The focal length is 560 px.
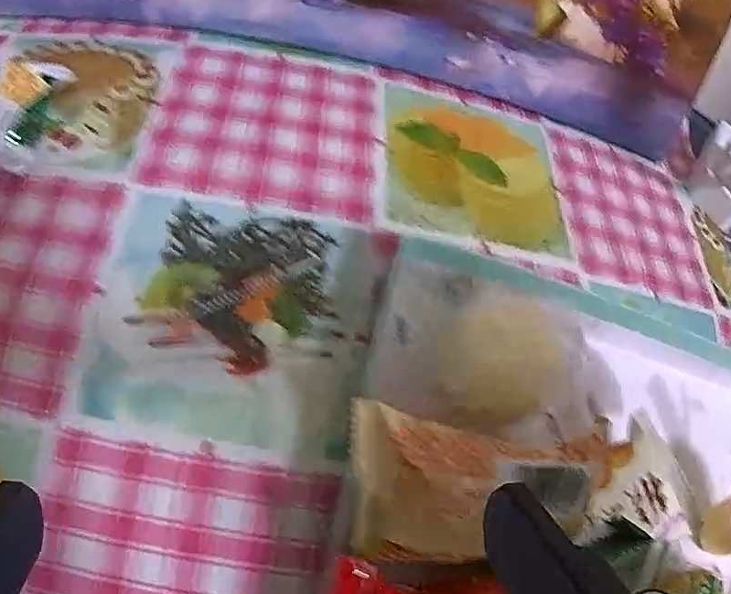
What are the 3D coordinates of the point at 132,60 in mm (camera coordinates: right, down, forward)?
(-139, -151, 308)

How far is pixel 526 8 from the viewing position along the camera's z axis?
0.328m

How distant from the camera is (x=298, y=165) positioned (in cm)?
29.6

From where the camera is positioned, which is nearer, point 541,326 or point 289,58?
point 541,326

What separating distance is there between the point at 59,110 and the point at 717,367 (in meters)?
0.419

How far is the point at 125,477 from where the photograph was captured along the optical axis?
0.646ft

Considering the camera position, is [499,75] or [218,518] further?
[499,75]

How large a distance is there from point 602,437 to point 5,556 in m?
0.203

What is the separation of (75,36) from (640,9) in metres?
0.385

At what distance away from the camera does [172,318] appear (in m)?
0.235

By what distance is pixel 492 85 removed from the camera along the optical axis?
36.8 cm

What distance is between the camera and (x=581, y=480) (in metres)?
0.191

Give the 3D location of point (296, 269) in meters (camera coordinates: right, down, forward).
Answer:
(-0.032, -0.013, 0.265)

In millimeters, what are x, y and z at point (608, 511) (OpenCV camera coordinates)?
(111, 91, 220)

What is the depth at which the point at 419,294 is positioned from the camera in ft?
0.788

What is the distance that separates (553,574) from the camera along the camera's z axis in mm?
85

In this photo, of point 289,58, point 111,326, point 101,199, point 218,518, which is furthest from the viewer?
point 289,58

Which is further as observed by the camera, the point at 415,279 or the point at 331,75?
the point at 331,75

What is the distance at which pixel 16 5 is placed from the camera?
303 millimetres

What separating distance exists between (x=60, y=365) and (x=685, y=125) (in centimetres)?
53.5

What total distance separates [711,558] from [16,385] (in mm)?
367

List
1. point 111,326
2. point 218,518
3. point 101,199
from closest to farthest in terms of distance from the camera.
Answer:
1. point 218,518
2. point 111,326
3. point 101,199

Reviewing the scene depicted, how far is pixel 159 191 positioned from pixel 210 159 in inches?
1.36
